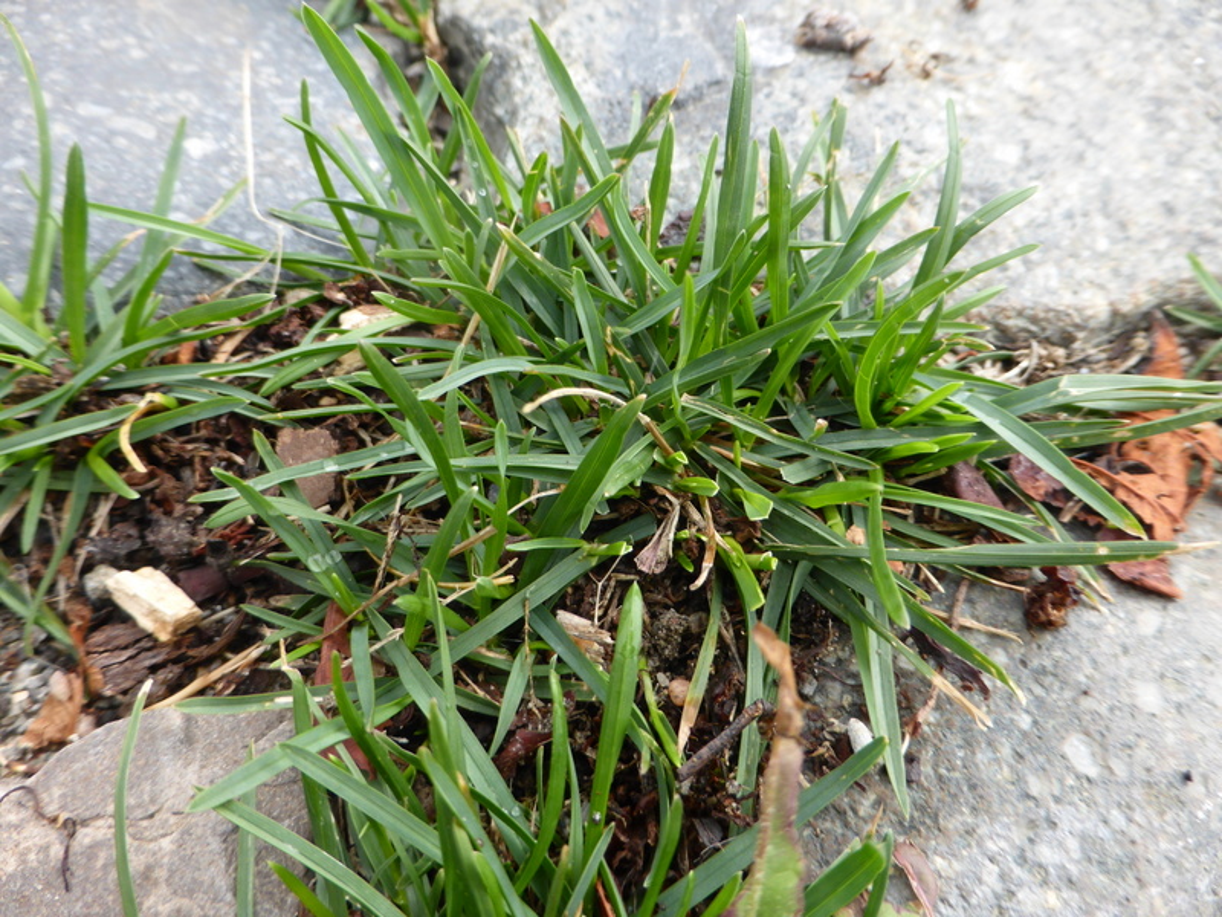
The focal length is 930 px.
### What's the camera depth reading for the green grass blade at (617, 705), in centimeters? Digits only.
12.4

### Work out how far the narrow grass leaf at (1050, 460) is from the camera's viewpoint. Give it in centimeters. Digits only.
14.7

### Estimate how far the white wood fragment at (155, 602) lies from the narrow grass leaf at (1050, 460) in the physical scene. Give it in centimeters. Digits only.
14.3

